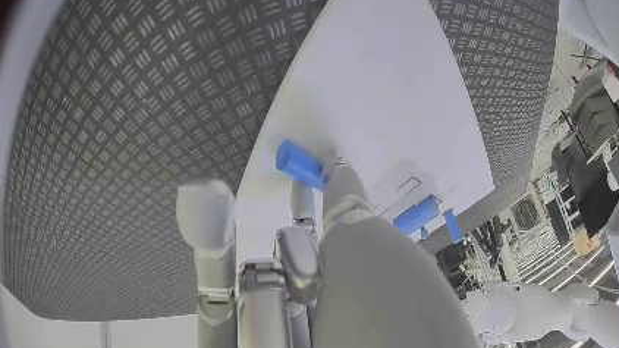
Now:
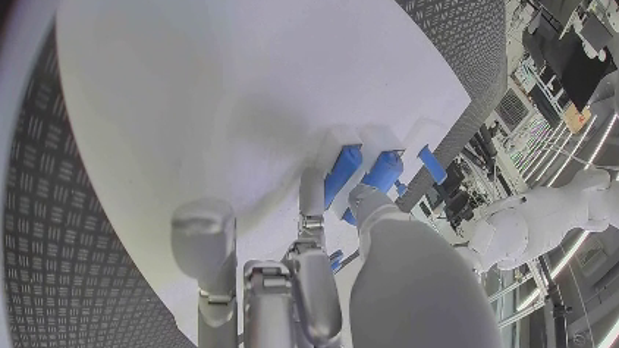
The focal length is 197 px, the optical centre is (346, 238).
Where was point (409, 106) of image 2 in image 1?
[453, 171]
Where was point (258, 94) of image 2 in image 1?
[389, 115]
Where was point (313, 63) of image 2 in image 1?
[420, 116]
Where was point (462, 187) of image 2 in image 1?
[462, 267]
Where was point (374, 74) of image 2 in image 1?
[444, 139]
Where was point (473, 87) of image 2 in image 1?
[497, 175]
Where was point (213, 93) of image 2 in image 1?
[373, 97]
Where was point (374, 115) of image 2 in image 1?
[431, 165]
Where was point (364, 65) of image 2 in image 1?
[441, 131]
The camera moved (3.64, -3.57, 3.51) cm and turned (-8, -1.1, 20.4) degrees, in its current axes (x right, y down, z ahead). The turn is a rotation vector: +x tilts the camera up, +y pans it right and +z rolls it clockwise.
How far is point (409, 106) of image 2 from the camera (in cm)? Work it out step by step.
In image 1: (453, 171)
Lens distortion: too large to triangulate
Depth ~ 14.5 cm
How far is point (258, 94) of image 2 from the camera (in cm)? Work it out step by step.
In image 1: (389, 115)
Lens distortion: too large to triangulate
Depth ~ 6.3 cm
